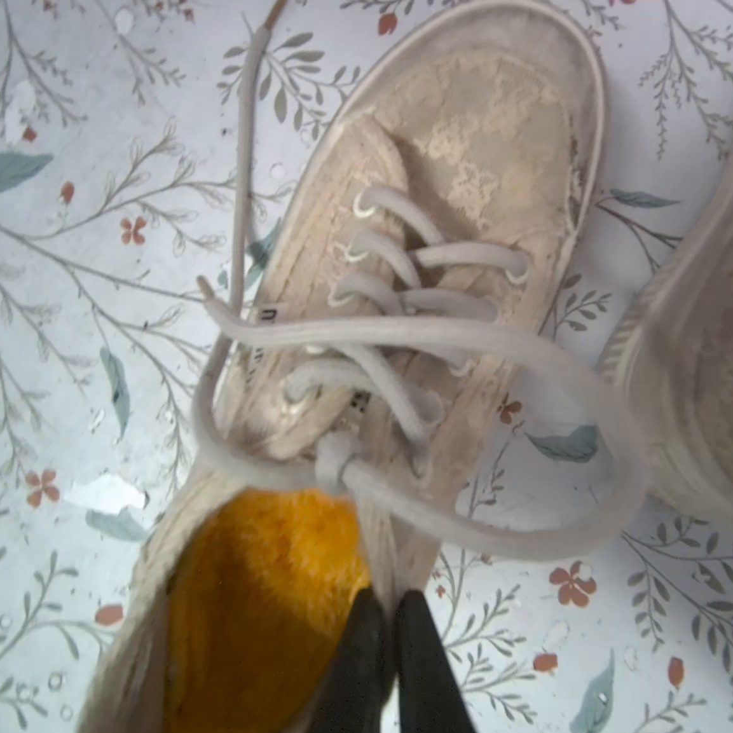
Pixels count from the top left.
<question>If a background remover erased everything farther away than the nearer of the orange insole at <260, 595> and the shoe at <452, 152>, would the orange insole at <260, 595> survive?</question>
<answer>yes</answer>
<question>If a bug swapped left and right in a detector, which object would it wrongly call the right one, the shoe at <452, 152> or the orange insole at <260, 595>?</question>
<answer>the orange insole</answer>
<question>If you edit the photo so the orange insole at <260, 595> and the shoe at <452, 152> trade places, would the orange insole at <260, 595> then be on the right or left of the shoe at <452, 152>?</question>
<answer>right</answer>
